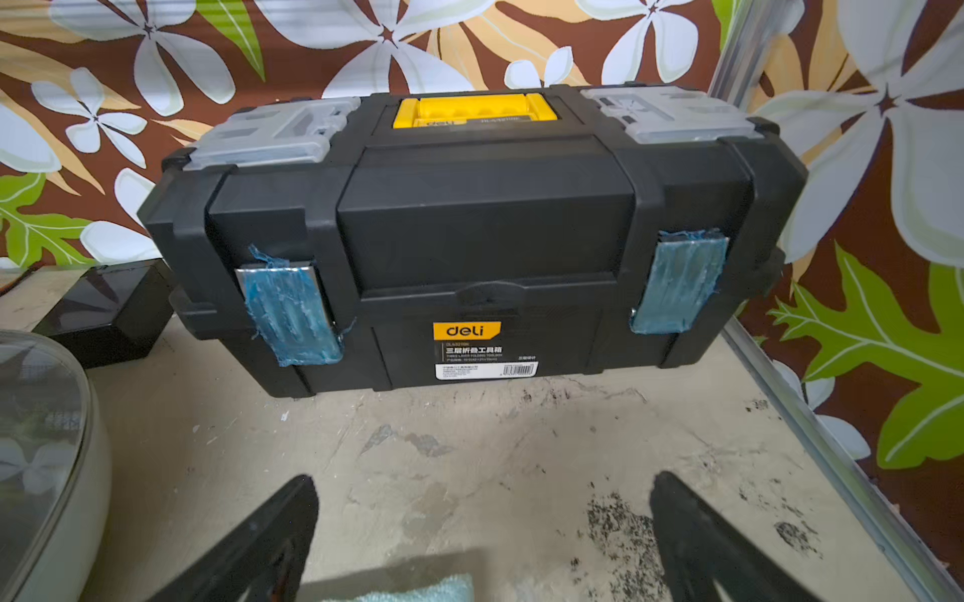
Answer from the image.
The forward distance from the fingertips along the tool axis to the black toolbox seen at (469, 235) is 134 millimetres.
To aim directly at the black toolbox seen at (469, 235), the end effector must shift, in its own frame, up.
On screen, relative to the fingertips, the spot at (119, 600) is lower.
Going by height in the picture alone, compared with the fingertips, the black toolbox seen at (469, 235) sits higher.
